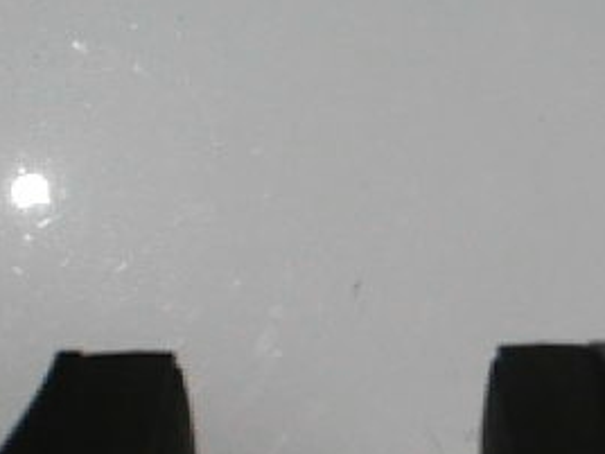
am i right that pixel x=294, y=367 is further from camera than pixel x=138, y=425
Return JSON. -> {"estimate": true}
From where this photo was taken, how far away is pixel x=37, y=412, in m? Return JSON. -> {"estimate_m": 0.100}
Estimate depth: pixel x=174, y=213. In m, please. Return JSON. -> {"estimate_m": 0.401}
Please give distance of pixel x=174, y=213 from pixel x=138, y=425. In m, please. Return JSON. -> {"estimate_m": 0.306}
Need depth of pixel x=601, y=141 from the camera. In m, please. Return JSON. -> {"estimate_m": 0.426}
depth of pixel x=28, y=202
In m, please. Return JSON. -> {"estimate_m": 0.400}
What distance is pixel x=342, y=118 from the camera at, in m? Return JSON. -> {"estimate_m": 0.426}
